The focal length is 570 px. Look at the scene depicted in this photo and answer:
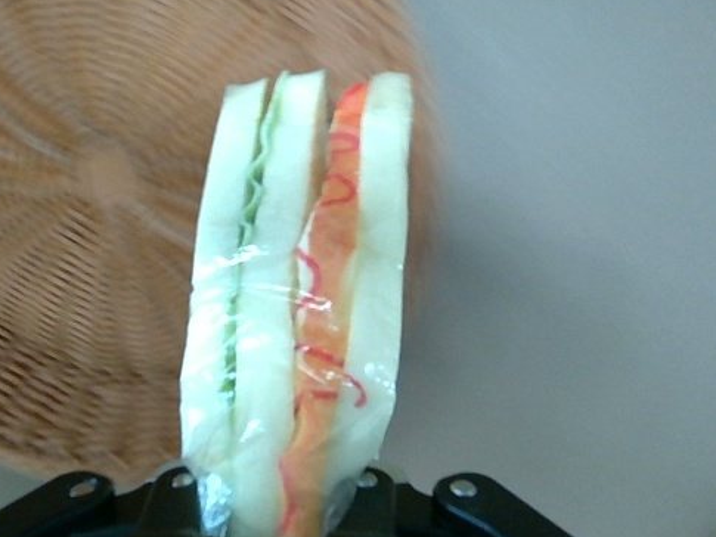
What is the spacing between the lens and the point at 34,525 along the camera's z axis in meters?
0.100

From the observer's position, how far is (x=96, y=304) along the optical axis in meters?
0.295

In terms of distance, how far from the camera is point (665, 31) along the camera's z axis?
0.254 m

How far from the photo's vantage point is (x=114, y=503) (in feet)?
0.370

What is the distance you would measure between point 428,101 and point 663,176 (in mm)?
117

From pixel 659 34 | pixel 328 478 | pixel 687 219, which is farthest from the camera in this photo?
pixel 687 219

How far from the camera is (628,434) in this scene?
0.310 m

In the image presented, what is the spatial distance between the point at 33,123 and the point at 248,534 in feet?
0.818

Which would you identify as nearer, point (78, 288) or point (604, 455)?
point (78, 288)

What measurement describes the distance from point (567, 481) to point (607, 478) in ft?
0.069

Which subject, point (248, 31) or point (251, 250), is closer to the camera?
point (251, 250)

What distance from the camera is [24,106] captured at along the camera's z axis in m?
0.269

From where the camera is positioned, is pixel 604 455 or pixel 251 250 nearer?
pixel 251 250

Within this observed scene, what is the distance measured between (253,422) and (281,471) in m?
0.010

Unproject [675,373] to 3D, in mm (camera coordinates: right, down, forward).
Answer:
(162, 54, 299)

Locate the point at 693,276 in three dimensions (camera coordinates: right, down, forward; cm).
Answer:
(16.3, 0.4, 28.4)

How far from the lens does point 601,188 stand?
10.81 inches

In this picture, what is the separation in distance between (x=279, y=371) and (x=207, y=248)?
3.0 cm

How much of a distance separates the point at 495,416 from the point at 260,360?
9.05 inches

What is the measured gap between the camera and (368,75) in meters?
0.226

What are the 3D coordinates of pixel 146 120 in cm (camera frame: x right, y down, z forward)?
(-10.1, -7.1, 26.8)

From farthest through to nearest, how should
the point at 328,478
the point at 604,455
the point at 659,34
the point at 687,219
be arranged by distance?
the point at 604,455 → the point at 687,219 → the point at 659,34 → the point at 328,478

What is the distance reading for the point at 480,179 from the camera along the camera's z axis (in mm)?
276
